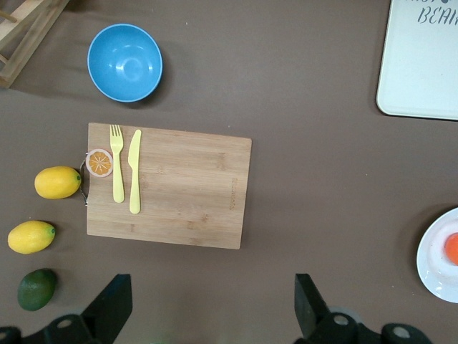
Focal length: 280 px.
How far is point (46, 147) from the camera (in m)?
0.569
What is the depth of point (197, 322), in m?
0.637
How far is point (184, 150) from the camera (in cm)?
56.1
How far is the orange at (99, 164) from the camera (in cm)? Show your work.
Physical span ≈ 5.7 cm
Edges: (99, 148), (99, 176)
Apparent span = 176 − 148 = 28 px
Distance from the camera = focal length × physical span / apparent span = 280 × 5.7 / 28 = 57.0 cm
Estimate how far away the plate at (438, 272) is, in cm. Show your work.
Physical span ≈ 17.3 cm
Edges: (437, 219), (437, 296)
Apparent span = 296 − 219 = 77 px
Distance from the camera = focal length × physical span / apparent span = 280 × 17.3 / 77 = 62.9 cm
